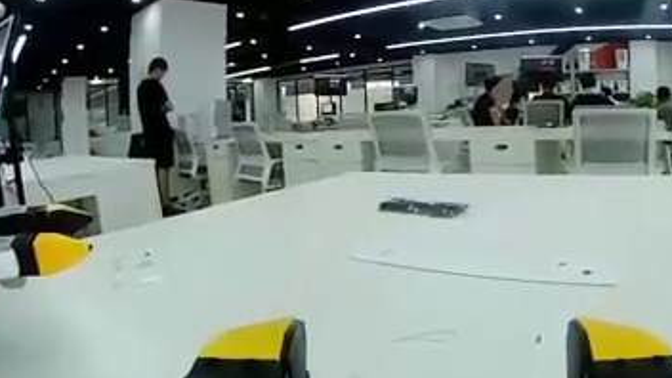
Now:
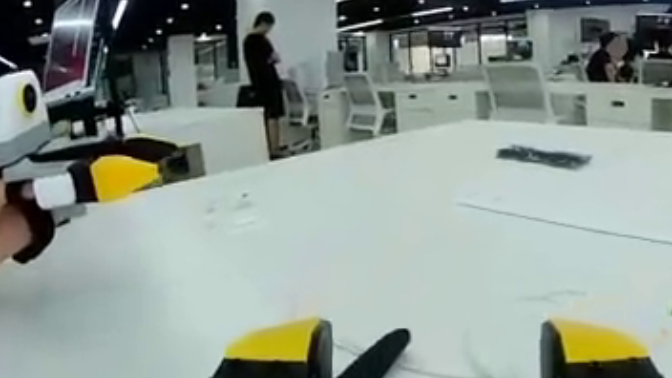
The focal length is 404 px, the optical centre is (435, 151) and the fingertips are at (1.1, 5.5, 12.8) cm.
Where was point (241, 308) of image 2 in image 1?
[152, 360]
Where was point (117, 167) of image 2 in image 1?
[54, 244]
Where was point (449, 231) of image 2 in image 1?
[337, 284]
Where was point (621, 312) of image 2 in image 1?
[493, 344]
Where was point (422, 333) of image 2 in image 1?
[319, 372]
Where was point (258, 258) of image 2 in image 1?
[167, 315]
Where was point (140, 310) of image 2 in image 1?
[67, 365]
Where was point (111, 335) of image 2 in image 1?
out of view
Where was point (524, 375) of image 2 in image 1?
out of view
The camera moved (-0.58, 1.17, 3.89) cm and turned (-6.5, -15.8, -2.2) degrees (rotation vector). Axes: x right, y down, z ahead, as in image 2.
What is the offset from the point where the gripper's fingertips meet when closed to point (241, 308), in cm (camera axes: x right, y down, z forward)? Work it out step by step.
In image 1: (152, 360)
Lens distortion: too large to triangulate
Depth ~ 23.6 cm
Right of the camera ~ -13.1 cm
Down from the camera ~ 10.7 cm
Offset = (right, down, depth) - fingertips = (-13.1, 10.7, 23.6) - (1.1, 5.5, 12.8) = (-14.2, 5.2, 10.8) cm
Between the fingers? no
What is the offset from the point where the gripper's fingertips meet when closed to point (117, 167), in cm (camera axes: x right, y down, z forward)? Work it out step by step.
In image 1: (54, 244)
Lens distortion: too large to triangulate
Depth ~ 21.0 cm
Right of the camera ~ -21.5 cm
Down from the camera ~ 1.1 cm
Offset = (right, down, depth) - fingertips = (-21.5, 1.1, 21.0) - (1.1, 5.5, 12.8) = (-22.6, -4.4, 8.2) cm
Between the fingers? no
